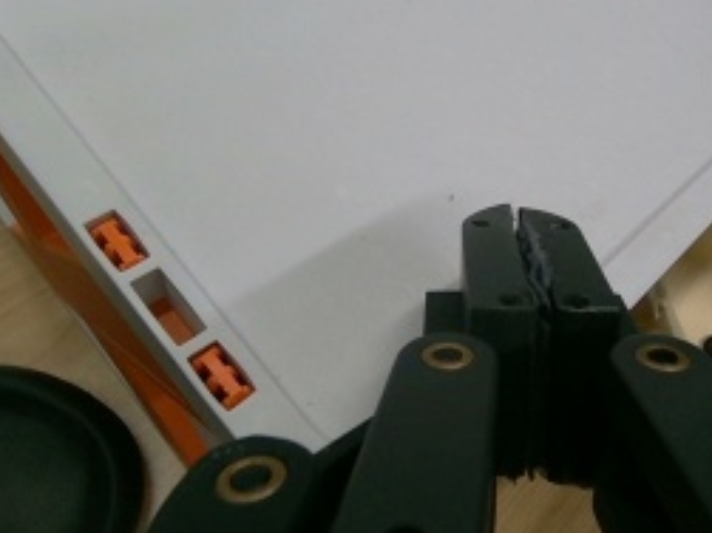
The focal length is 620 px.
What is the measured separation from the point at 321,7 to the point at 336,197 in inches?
1.89

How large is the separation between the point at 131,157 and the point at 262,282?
0.031m

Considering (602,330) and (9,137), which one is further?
(9,137)

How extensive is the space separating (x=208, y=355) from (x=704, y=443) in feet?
0.205

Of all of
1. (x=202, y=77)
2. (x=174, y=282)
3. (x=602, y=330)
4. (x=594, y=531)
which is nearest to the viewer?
(x=602, y=330)

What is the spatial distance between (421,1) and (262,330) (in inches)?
3.44

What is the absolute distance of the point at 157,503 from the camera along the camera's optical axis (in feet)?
0.784

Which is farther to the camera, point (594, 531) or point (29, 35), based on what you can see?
point (594, 531)

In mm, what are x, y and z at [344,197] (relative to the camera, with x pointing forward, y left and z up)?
(114, 2, 13)

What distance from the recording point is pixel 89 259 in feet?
0.338

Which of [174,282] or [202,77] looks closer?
[174,282]

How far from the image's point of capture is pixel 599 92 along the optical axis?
13.8cm

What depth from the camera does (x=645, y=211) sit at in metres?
0.124

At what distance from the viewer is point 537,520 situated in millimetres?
258

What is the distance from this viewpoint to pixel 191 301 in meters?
0.099

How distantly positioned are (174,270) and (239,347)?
1.7 cm

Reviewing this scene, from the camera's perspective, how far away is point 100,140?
0.110 m

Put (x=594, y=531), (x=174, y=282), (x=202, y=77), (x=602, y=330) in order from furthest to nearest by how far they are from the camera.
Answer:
(x=594, y=531), (x=202, y=77), (x=174, y=282), (x=602, y=330)

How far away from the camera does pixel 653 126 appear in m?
0.136

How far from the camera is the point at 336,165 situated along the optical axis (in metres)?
0.117

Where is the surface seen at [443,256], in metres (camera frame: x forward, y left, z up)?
(0.099, -0.014, 0.002)

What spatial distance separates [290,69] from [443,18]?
0.040m

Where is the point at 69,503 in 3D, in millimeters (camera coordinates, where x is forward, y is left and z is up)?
(222, 94, -79)
